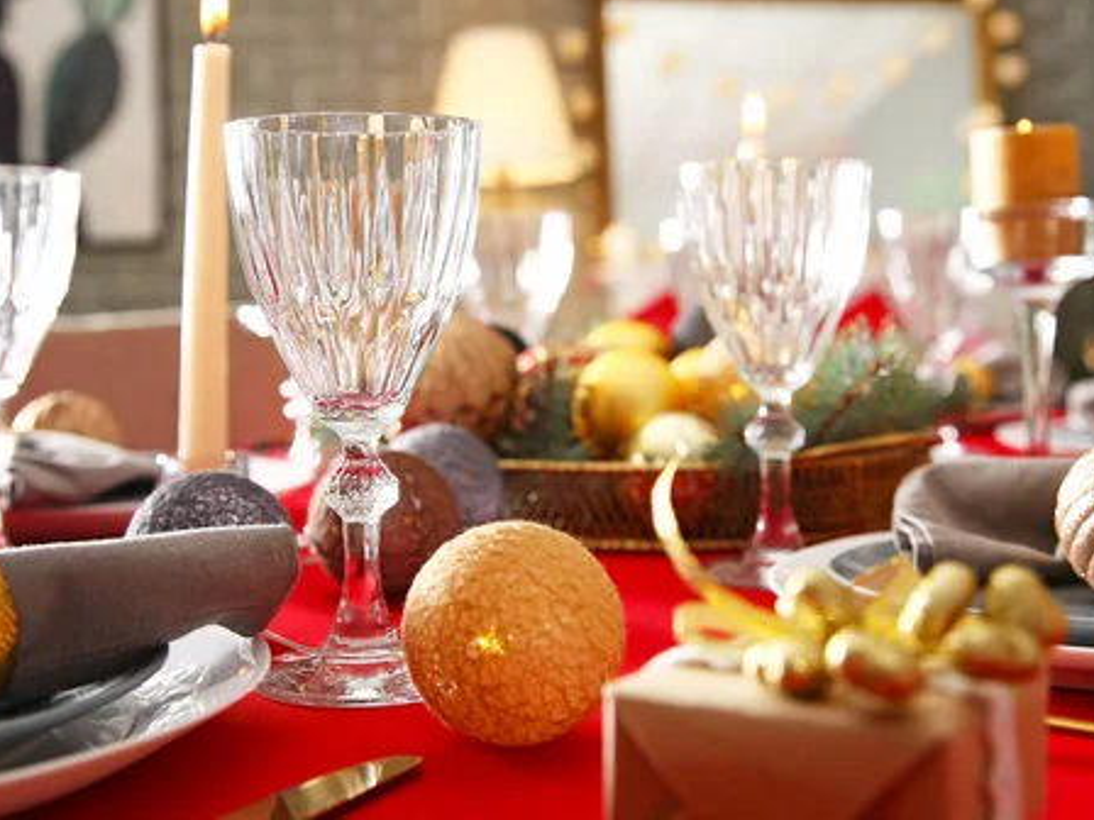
The depth of the gold curling ribbon at pixel (858, 623) is 0.70 meters.
